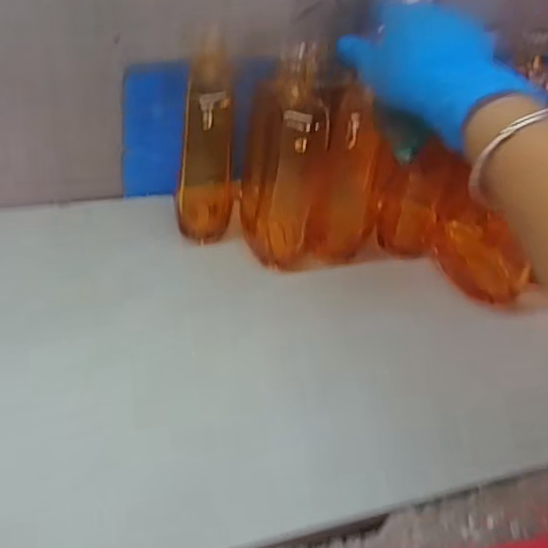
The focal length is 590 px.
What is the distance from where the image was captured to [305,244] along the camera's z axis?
557mm

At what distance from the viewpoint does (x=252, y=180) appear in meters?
0.550

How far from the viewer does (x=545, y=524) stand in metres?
0.366

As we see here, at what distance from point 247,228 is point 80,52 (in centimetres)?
23.0

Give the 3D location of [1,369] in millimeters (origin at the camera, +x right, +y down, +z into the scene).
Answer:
(-194, 65, 407)

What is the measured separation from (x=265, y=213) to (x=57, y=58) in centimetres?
24.4

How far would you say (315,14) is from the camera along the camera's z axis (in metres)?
0.593

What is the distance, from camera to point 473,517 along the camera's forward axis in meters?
0.365

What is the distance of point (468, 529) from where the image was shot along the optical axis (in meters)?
0.358

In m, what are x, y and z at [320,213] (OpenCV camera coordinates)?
(0.039, -0.058, 0.537)

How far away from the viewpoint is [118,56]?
540 millimetres

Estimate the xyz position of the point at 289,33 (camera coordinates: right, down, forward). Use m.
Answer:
(0.012, -0.249, 0.590)

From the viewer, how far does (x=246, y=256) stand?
57.2 centimetres

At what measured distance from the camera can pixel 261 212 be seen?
1.751 feet

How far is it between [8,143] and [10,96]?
0.157 ft
